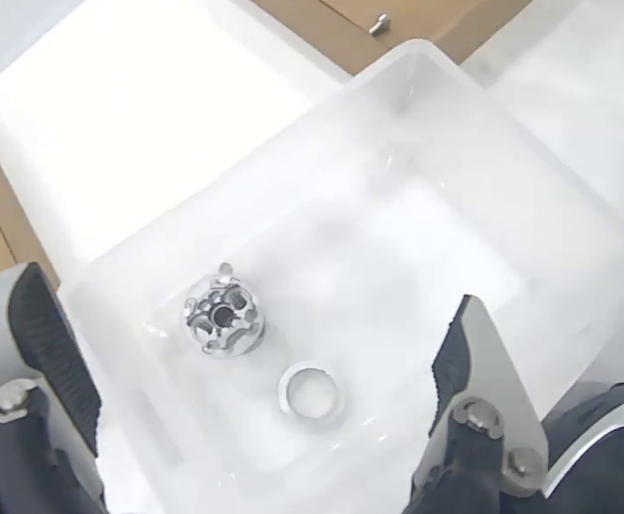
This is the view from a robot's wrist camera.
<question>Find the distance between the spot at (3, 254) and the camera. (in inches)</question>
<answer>Close to 13.5 inches.</answer>
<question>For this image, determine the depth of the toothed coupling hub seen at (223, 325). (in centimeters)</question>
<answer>I'd say 27.3 centimeters.</answer>
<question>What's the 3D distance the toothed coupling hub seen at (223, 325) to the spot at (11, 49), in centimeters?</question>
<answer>Close to 127.9 centimeters.</answer>
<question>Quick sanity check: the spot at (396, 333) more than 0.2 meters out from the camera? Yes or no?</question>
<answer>yes</answer>
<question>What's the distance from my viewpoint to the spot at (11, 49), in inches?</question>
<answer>41.7 inches from the camera.</answer>
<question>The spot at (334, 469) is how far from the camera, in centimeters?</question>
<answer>It's roughly 30.1 centimeters from the lens.</answer>
